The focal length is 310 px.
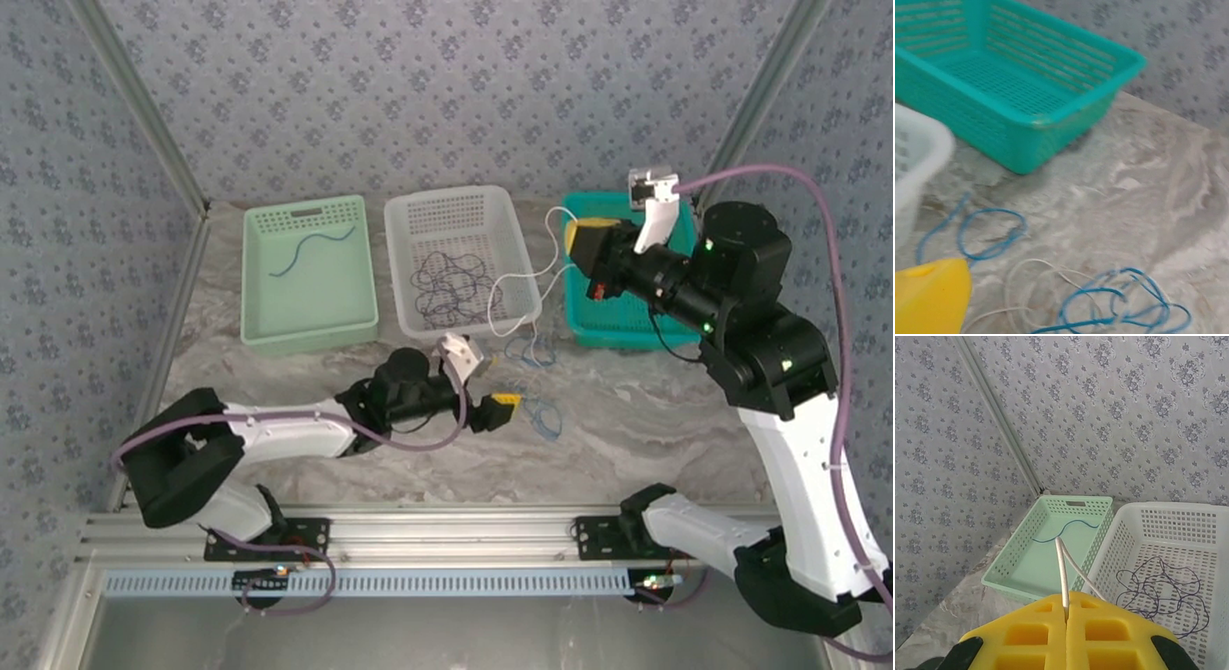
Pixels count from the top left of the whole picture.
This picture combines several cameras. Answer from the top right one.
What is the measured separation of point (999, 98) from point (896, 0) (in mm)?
190

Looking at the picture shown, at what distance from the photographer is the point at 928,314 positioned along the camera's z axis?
0.08 meters

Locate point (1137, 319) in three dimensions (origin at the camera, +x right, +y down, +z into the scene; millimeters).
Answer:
(64, 129, 259)

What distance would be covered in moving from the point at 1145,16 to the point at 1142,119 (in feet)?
0.66

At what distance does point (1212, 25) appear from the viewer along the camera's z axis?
0.49 metres

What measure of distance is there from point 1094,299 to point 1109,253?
50 mm

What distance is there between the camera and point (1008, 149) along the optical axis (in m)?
0.33

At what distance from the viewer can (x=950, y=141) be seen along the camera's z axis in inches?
9.24

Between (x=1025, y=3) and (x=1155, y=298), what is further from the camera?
(x=1025, y=3)

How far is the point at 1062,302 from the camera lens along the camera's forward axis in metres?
0.26

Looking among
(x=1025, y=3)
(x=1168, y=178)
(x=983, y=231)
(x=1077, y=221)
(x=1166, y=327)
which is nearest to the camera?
(x=1166, y=327)

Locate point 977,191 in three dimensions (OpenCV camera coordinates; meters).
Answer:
(-0.089, 0.026, 0.342)

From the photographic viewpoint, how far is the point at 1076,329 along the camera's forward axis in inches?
9.77

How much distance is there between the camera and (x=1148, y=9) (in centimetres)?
53.8

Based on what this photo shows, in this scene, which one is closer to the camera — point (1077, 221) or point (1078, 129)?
point (1077, 221)

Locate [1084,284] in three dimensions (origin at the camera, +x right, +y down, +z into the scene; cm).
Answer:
(2.0, 10.5, 27.8)

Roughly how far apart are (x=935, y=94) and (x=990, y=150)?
82 mm

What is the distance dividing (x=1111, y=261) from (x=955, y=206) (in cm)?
16.3

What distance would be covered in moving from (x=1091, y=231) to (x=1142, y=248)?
5.6 centimetres

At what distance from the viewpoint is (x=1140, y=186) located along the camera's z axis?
0.38 metres

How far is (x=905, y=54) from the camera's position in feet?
1.06

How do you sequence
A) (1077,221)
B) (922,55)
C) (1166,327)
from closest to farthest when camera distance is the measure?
1. (1166,327)
2. (1077,221)
3. (922,55)

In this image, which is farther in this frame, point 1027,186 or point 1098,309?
point 1027,186
